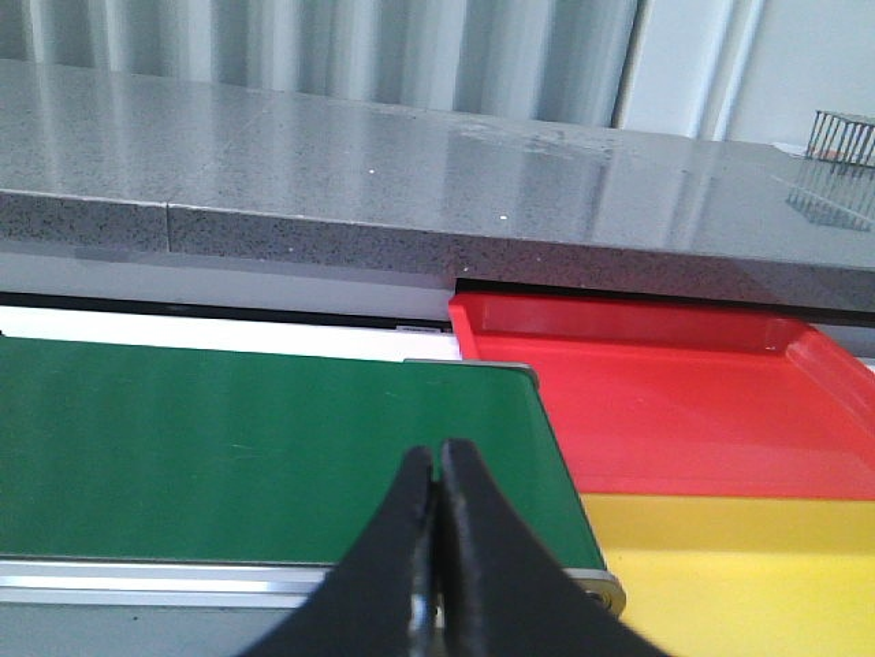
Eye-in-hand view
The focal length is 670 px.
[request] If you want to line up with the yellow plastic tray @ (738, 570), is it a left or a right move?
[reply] Right
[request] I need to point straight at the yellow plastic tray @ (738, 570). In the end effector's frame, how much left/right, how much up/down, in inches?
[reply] 6.2 in to the right, 7.2 in down
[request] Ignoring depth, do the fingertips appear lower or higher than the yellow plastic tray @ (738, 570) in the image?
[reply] Higher
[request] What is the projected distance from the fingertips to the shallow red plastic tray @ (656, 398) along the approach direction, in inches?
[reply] 14.1 in
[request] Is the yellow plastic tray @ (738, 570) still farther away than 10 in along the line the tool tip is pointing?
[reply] No
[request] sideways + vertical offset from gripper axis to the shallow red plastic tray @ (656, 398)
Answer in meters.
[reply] 0.163 m to the right, 0.169 m down
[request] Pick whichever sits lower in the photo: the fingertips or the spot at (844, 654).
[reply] The spot at (844, 654)
